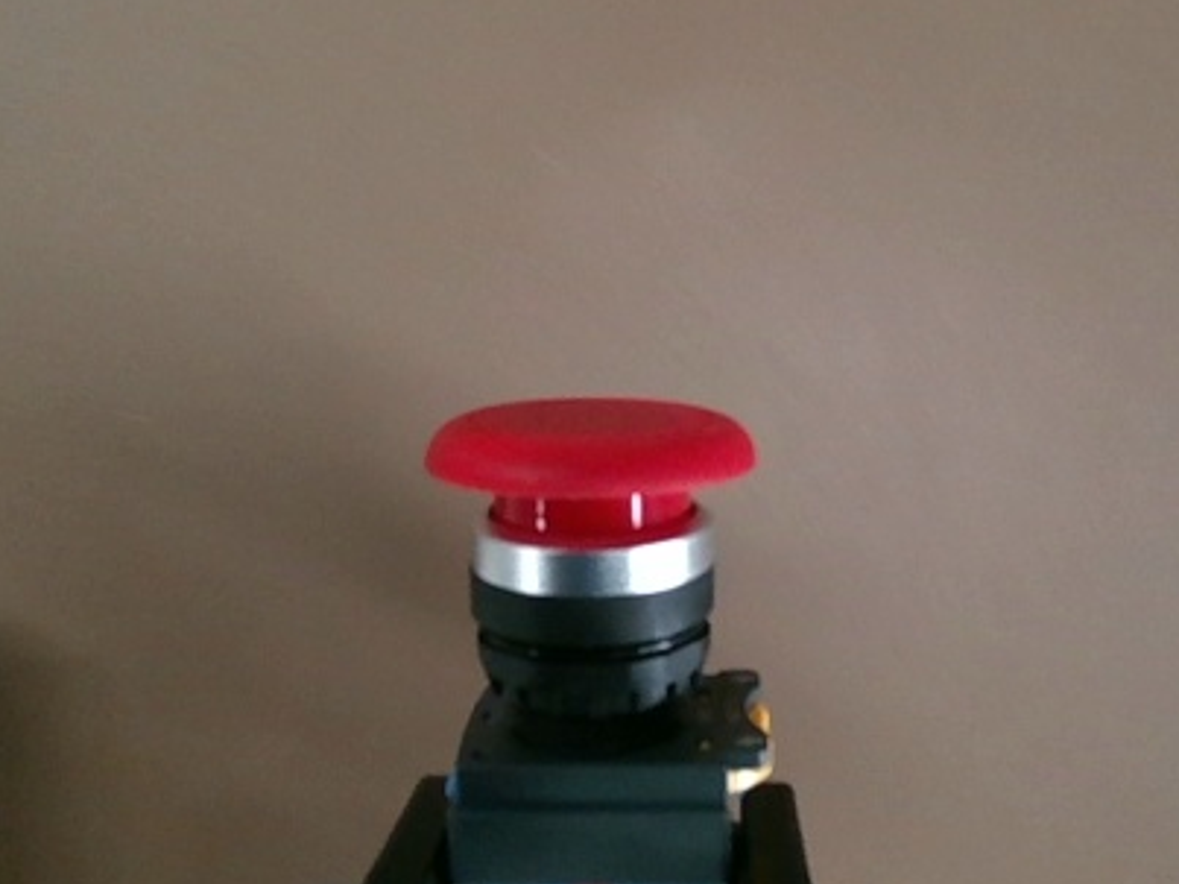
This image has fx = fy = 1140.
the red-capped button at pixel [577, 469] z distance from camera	5.3 inches
